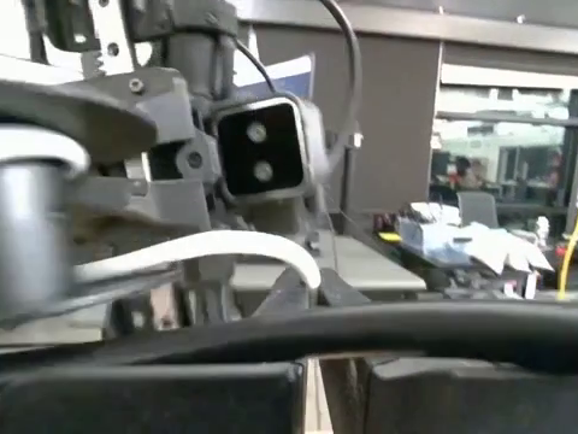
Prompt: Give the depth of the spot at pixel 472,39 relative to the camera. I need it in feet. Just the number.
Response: 10.6

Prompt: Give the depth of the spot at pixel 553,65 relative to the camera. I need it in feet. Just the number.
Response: 11.3

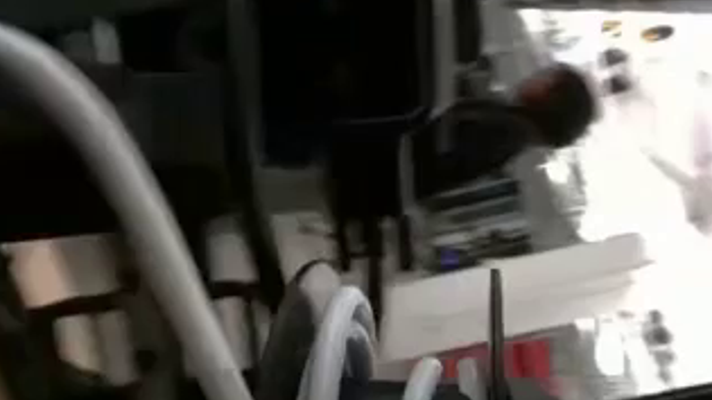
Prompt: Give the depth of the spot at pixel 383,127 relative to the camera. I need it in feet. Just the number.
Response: 0.6

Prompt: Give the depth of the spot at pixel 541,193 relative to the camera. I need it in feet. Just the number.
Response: 18.6

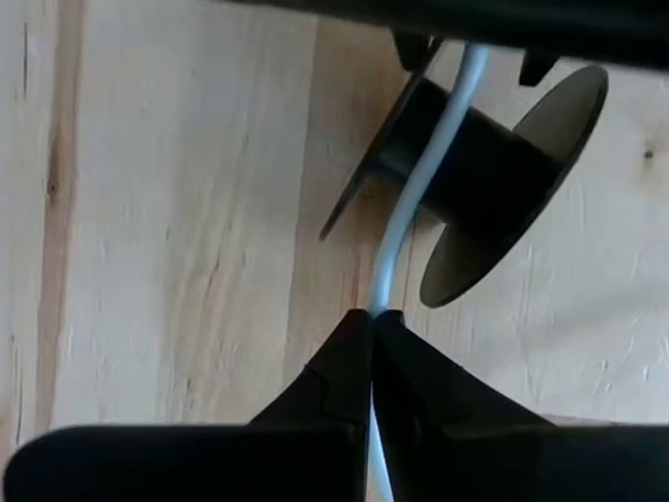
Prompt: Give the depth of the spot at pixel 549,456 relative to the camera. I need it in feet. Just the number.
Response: 0.1

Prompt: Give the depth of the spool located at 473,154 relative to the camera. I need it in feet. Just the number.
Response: 0.3

